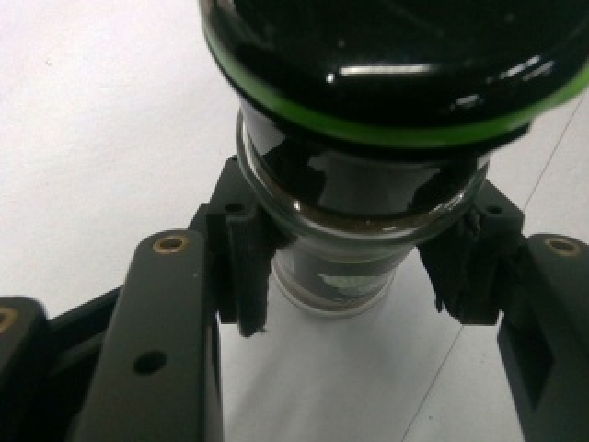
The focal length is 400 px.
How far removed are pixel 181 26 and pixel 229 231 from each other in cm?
14.6

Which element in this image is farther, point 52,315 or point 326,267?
point 52,315

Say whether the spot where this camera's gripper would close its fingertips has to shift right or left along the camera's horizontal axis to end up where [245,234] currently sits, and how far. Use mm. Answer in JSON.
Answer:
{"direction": "left", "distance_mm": 20}

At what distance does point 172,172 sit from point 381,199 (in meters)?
0.118

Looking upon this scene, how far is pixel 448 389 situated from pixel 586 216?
0.085 meters

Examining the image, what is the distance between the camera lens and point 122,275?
13.9cm

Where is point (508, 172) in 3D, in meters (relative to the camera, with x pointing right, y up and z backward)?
(0.084, 0.019, -0.150)

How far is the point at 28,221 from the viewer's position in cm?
14.7

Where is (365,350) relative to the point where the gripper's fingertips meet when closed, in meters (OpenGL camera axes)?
(0.011, -0.046, -0.019)

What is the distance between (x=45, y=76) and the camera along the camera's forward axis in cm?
17.2

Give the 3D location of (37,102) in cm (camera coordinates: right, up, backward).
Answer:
(-10.3, 4.8, -16.7)

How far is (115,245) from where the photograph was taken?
0.469 feet

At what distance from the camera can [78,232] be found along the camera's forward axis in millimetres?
145

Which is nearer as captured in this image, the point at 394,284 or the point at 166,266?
the point at 166,266

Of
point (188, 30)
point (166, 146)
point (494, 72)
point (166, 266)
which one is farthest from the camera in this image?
point (188, 30)

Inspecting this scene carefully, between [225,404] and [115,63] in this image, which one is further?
[115,63]

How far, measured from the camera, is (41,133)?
16.1 cm

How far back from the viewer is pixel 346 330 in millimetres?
129

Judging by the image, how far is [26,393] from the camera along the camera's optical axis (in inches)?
2.05

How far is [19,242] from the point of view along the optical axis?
0.144m

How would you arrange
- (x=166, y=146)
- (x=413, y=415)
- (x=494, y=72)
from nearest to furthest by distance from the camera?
1. (x=494, y=72)
2. (x=413, y=415)
3. (x=166, y=146)

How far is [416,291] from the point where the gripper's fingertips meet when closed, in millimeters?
49

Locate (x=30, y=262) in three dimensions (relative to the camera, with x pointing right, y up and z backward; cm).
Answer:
(-9.0, -1.4, -14.1)

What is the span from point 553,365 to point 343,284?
41 millimetres

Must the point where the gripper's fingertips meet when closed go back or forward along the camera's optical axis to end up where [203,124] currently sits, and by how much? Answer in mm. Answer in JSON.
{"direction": "forward", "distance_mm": 54}

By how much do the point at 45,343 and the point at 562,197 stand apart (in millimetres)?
165
